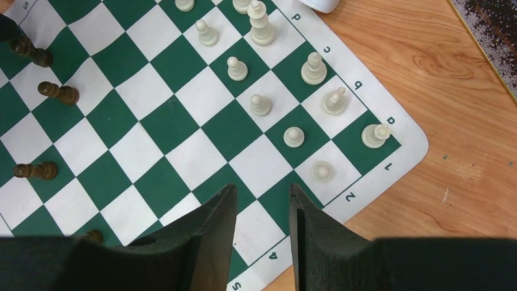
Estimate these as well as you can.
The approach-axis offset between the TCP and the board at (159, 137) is 3 inches.
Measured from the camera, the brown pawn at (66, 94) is 9 inches away.
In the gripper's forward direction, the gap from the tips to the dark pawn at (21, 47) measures 5 inches.
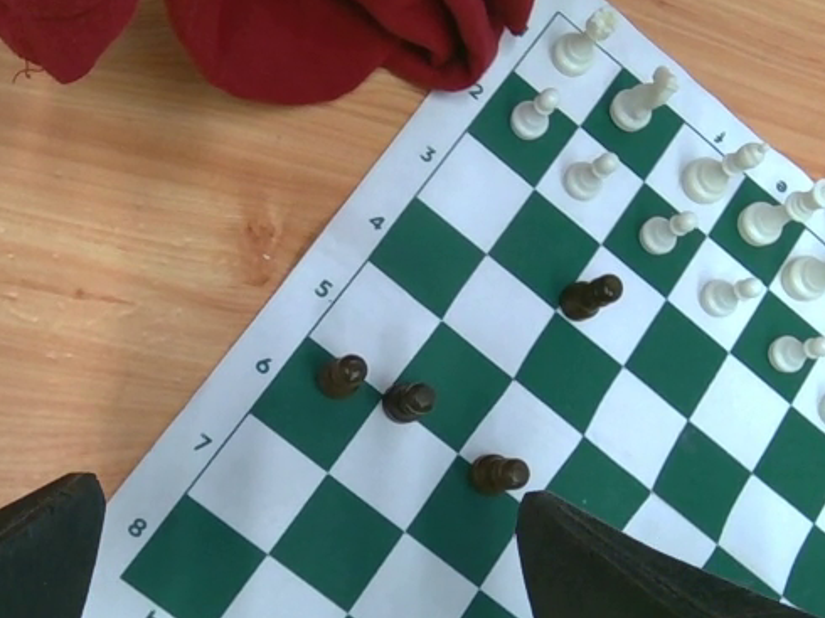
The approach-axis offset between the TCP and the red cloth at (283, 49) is 8 inches.
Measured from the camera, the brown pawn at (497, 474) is 10 inches away.
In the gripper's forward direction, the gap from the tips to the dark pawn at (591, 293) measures 5 inches.
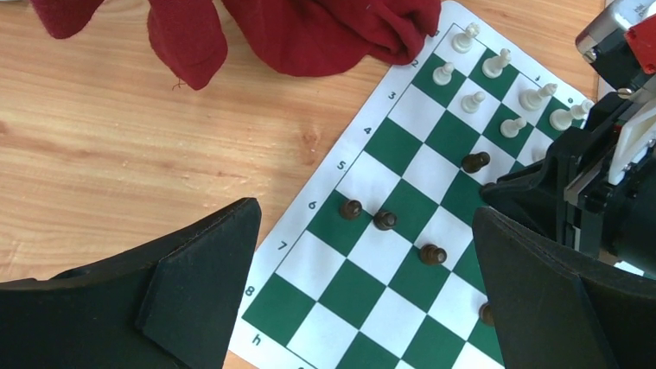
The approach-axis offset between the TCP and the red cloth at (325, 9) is 8 inches.
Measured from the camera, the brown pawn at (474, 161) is 12 inches away.
